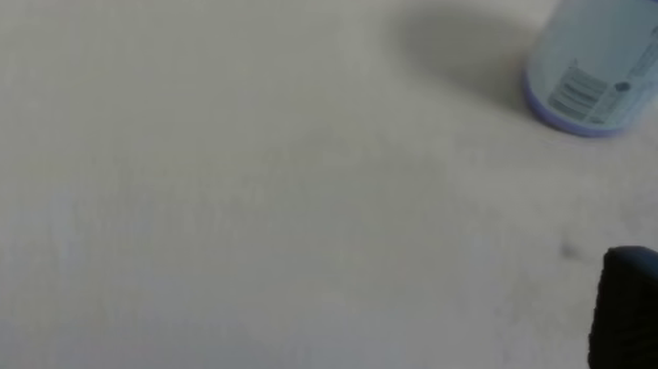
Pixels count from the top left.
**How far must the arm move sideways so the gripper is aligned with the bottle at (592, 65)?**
Right 16.8 centimetres.

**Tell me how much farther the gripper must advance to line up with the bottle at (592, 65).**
26.8 centimetres.

